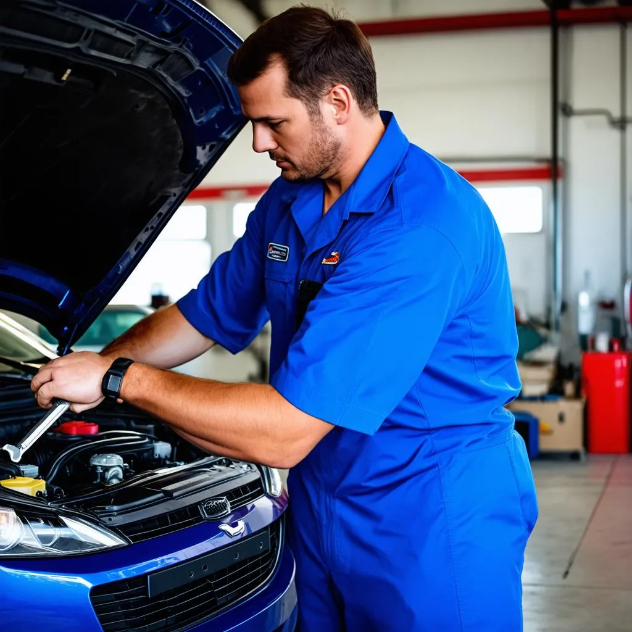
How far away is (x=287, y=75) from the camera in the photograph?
1370 mm

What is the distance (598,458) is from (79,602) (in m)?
5.64

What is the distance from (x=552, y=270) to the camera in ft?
26.8

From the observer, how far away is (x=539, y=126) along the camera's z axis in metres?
8.34

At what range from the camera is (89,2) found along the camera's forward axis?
1.58 m

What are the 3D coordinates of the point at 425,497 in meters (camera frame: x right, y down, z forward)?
(0.18, 0.30, 1.44)

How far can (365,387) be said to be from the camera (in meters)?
1.31

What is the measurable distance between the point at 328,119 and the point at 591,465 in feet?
17.6

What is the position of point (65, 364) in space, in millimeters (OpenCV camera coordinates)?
(-416, 81, 1431)

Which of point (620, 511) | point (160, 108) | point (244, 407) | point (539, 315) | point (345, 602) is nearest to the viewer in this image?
point (244, 407)

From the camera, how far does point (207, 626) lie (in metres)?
1.73

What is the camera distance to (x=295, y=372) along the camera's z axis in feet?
4.26

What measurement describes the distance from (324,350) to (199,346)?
0.65 metres

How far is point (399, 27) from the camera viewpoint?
843 cm

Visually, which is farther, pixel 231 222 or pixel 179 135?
pixel 231 222

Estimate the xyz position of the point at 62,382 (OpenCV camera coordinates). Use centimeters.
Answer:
(-42, 11, 141)

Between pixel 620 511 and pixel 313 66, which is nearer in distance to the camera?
pixel 313 66

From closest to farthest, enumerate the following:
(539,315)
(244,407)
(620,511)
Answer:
(244,407)
(620,511)
(539,315)

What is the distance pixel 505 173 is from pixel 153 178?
662cm

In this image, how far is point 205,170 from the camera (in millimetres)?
2199

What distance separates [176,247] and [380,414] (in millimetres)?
8695

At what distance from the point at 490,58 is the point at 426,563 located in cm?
774

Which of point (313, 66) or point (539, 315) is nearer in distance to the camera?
point (313, 66)
